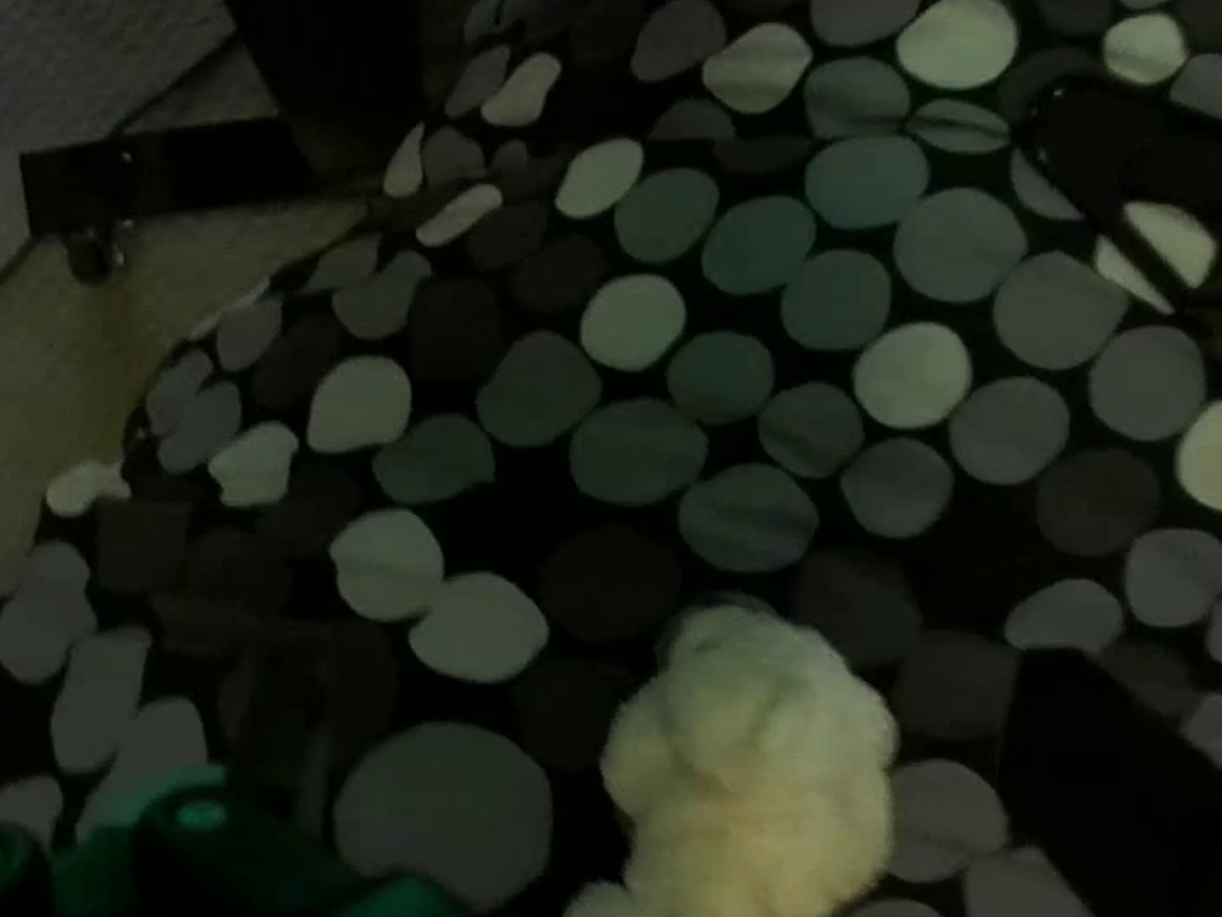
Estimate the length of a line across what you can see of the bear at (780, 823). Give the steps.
True size ≈ 10.7 cm
Opposite edges: (604, 779), (893, 851)
Size in pixels = sqrt((893 - 604)^2 + (851 - 779)^2) = 298 px
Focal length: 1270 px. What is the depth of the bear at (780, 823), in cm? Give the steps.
Depth = focal length * true size / size in pixels = 1270 * 10.7 / 298 = 45.6 cm
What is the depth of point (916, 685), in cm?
49.0
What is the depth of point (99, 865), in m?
0.115
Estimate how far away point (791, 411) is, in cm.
49.9
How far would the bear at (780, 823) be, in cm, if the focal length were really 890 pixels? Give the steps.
Depth = focal length * true size / size in pixels = 890 * 10.7 / 298 = 32.0 cm
